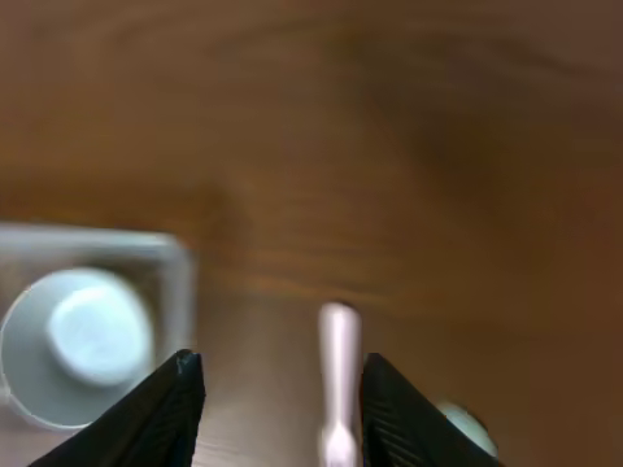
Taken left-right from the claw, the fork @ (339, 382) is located 5.5 centimetres right.
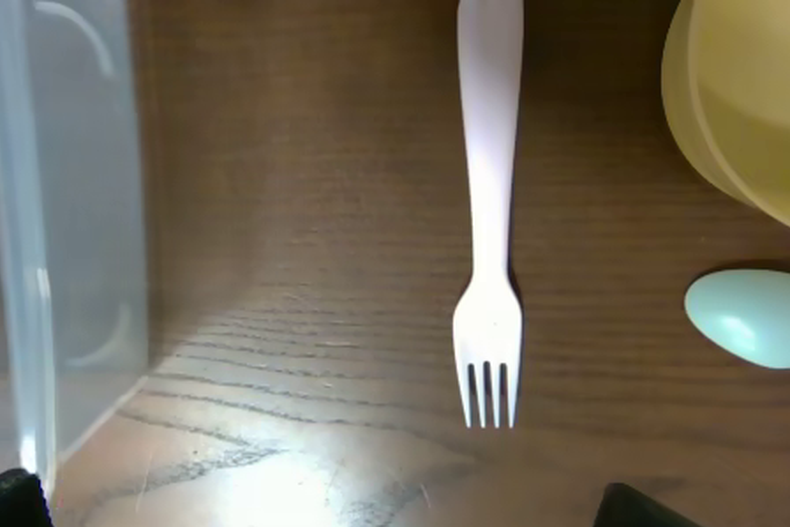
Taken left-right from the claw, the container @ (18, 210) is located 12.5 centimetres left.
